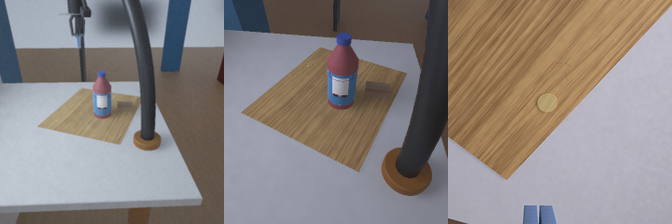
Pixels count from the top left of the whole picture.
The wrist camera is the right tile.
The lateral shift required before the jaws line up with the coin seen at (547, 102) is 2.3 cm right.
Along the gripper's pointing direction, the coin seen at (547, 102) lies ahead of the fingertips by 22.6 cm.
